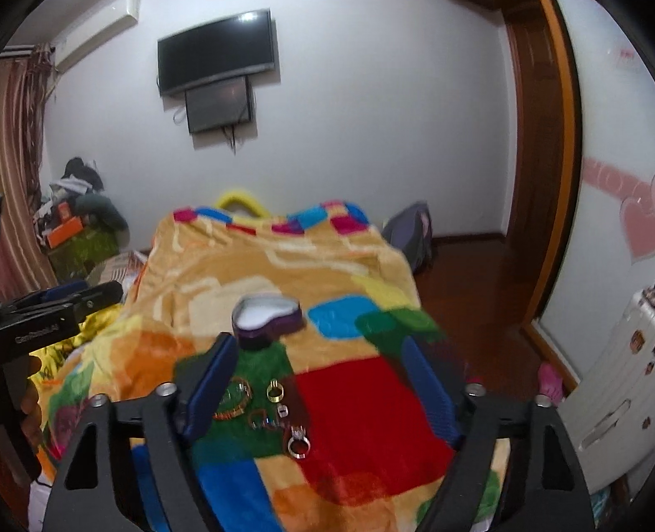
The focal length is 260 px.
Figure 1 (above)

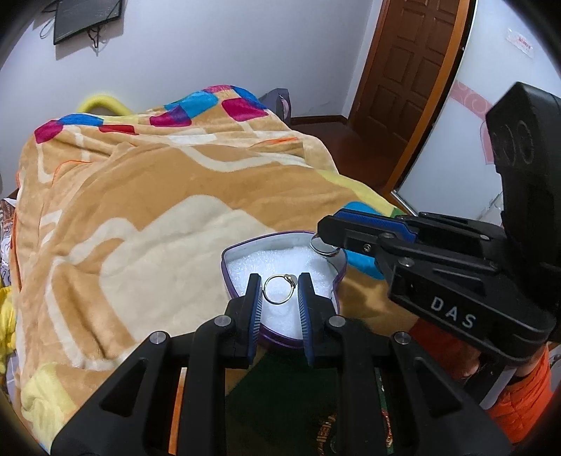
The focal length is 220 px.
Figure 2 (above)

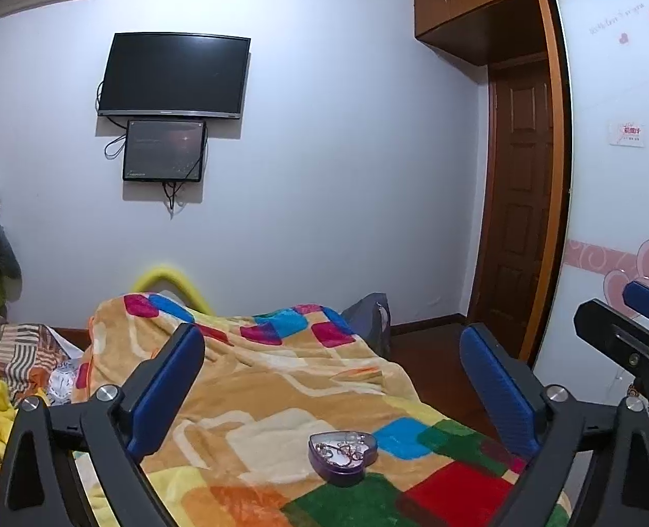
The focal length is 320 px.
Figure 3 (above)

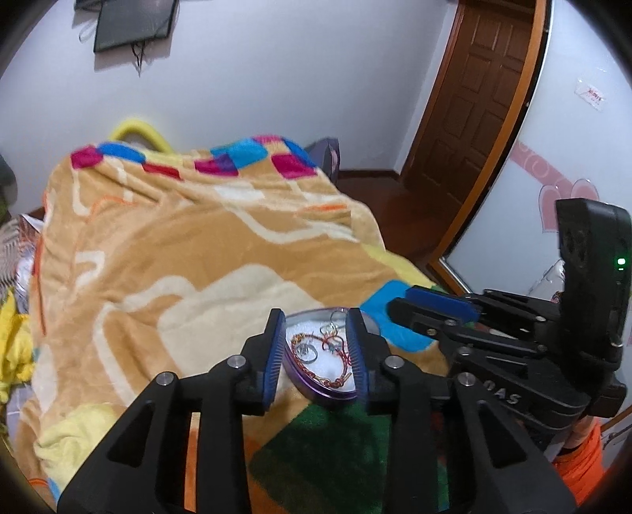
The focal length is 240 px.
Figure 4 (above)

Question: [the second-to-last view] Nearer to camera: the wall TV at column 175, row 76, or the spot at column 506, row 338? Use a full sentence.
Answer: The wall TV at column 175, row 76 and the spot at column 506, row 338 differ in depth, and the closer of them is the wall TV at column 175, row 76.

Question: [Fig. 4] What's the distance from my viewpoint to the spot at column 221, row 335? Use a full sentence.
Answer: The camera's distance to the spot at column 221, row 335 comes out to 22.5 centimeters.

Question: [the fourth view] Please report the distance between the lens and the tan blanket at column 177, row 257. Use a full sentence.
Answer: The depth at the tan blanket at column 177, row 257 is 25.7 centimeters.

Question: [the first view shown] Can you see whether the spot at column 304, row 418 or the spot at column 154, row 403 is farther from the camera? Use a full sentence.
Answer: Comparing the spot at column 304, row 418 with the spot at column 154, row 403, the object at greater depth is the spot at column 304, row 418.

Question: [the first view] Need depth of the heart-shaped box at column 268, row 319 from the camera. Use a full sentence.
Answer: The heart-shaped box at column 268, row 319 appears at a camera distance of 32.4 centimeters.

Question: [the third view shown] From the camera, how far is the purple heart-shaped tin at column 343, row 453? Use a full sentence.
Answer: Measured from the camera, the purple heart-shaped tin at column 343, row 453 is 40.5 centimeters away.

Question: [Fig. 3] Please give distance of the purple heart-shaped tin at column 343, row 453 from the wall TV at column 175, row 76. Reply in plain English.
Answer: Straight-line distance, the purple heart-shaped tin at column 343, row 453 to the wall TV at column 175, row 76: 156.2 centimeters.

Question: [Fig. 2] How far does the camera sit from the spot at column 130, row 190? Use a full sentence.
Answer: Along the camera's viewing axis, the spot at column 130, row 190 is 19.9 centimeters out.

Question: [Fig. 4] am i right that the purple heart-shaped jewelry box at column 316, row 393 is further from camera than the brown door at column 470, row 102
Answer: No.

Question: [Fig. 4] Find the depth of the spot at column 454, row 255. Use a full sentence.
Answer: Along the camera's viewing axis, the spot at column 454, row 255 is 116.8 centimeters out.

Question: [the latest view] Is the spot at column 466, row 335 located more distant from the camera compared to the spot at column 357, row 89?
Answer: No.

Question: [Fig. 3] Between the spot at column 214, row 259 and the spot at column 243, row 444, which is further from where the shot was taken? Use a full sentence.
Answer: Between the spot at column 243, row 444 and the spot at column 214, row 259, the one lying at greater depth is the spot at column 214, row 259.

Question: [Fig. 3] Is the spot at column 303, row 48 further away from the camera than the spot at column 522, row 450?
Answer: Yes.

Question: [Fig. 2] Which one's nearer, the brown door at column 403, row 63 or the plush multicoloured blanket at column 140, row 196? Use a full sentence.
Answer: Of the plush multicoloured blanket at column 140, row 196 and the brown door at column 403, row 63, the one nearer the lens is the plush multicoloured blanket.

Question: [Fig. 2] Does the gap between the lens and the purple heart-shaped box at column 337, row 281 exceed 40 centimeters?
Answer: No.

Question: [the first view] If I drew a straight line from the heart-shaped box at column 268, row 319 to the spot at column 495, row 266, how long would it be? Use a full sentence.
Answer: The real-world distance between the heart-shaped box at column 268, row 319 and the spot at column 495, row 266 is approximately 176.8 centimeters.

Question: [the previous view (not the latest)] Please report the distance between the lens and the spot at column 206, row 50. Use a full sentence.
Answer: Measured from the camera, the spot at column 206, row 50 is 119.1 centimeters away.

